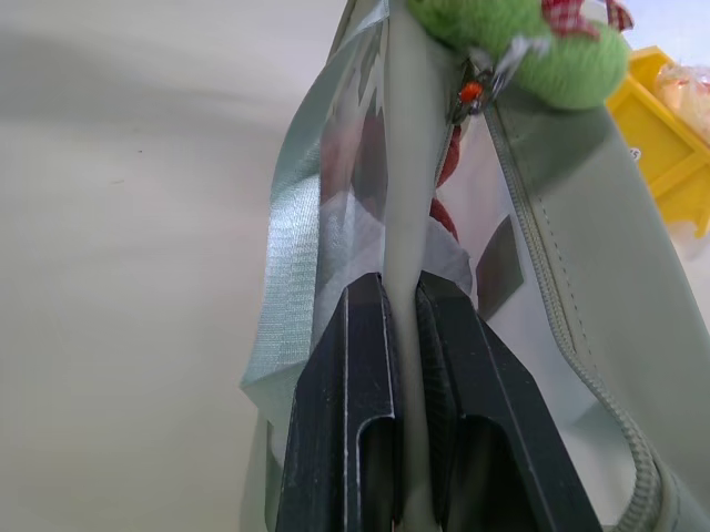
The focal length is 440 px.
Which of the point at column 496, row 135 and the point at column 636, row 348 is at the front, depth-wise? Use a full sentence. -> In the comparison between the point at column 496, row 135 and the point at column 636, row 348, the closer to the camera is the point at column 636, row 348.
How much more distant from the viewpoint is the point at column 396, row 55 than the point at column 383, row 344? Use a full sentence. -> Behind the point at column 383, row 344, at a greater camera distance, sits the point at column 396, row 55, by 3.8 cm.
how far is it the point at column 383, row 344 to the point at column 496, row 135
Use a full sentence. -> The point at column 383, row 344 and the point at column 496, row 135 are 7.7 cm apart.
whether the point at column 440, row 39 is farther from the viewer than the point at column 641, row 375 -> Yep
Find the depth of the point at column 553, row 94. Use a full sentence. -> The camera is separated from the point at column 553, row 94 by 10.8 cm.
Please compute the straight-line distance between the point at column 396, row 55 and the point at column 641, row 375. Use a full sentence. -> The actual distance between the point at column 396, row 55 and the point at column 641, row 375 is close to 8.8 cm.
